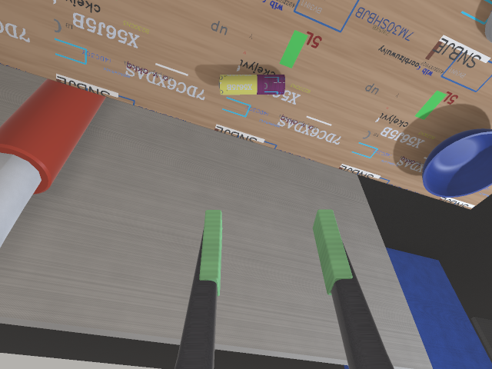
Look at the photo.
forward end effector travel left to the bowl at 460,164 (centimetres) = 23.2
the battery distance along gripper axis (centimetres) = 22.0
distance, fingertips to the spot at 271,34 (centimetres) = 24.1
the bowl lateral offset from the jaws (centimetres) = right 29.3
